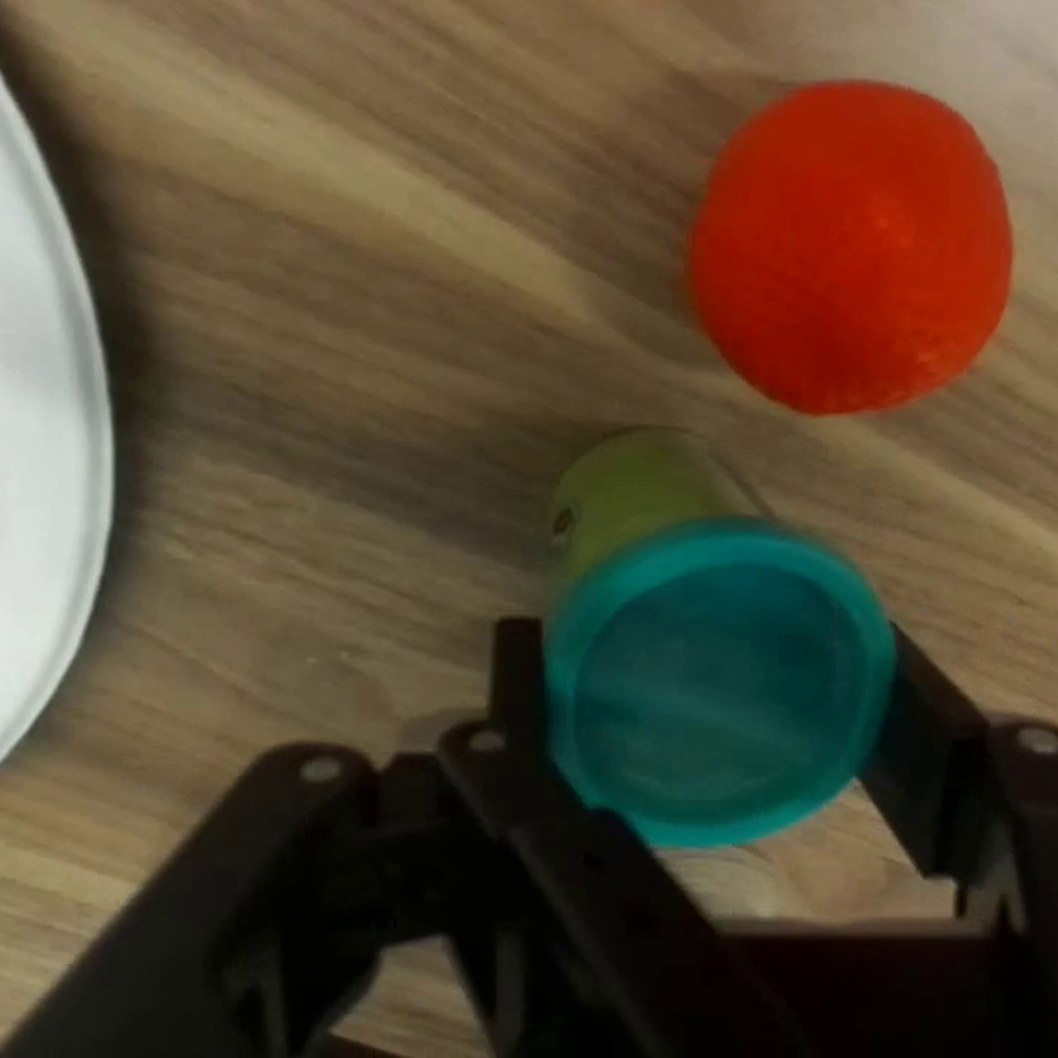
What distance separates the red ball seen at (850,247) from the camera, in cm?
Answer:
approx. 12.8 cm
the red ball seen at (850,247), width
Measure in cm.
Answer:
approx. 4.1 cm
